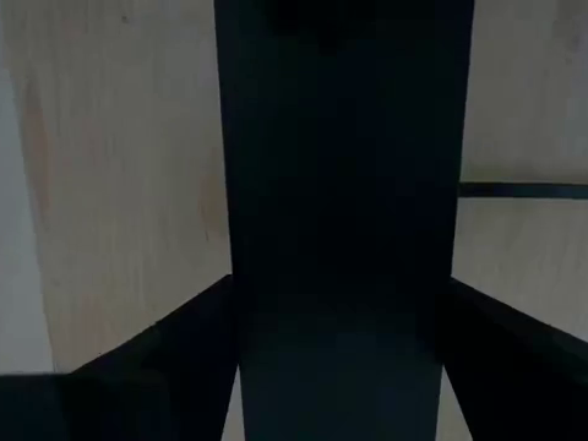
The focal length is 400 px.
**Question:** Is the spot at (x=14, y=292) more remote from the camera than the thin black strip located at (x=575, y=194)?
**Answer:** yes

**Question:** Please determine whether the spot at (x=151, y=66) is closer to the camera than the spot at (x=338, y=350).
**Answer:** no

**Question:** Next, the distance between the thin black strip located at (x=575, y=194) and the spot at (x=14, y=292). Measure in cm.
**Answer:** about 22.4 centimetres

